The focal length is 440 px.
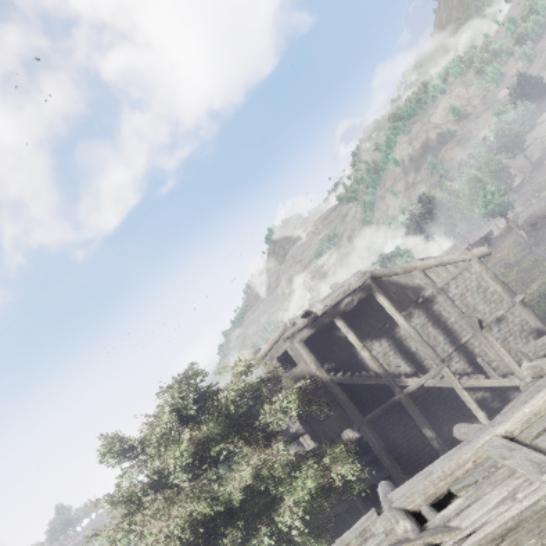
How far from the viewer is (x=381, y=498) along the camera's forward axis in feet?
28.5

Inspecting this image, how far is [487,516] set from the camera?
5872 mm

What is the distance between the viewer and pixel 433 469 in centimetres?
812

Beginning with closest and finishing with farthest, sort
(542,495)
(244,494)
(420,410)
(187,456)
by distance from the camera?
(542,495), (244,494), (187,456), (420,410)

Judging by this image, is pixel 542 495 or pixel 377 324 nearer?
pixel 542 495

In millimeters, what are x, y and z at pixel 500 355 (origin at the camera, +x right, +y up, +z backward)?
(9731, -3696, -19325)

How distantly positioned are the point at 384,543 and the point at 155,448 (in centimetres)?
1140

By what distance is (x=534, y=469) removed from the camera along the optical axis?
617cm

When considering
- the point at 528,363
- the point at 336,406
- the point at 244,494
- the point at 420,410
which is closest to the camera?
the point at 528,363

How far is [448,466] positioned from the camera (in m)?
7.78

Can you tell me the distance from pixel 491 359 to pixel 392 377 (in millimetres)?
5519

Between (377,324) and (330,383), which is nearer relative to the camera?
(330,383)

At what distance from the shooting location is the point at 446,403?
22.6 meters

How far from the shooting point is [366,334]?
23.6m

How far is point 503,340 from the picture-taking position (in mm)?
22744

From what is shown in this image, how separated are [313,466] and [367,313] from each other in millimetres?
10568

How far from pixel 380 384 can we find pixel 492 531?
711 inches

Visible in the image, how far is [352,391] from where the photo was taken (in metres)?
23.3

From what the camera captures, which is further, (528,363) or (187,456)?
(187,456)

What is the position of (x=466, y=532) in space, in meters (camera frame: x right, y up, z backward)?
(2.62, -3.56, -5.82)

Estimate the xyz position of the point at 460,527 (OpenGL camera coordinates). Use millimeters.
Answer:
(2775, -3798, -6339)

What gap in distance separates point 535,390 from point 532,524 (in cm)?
325

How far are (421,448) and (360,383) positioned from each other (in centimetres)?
517
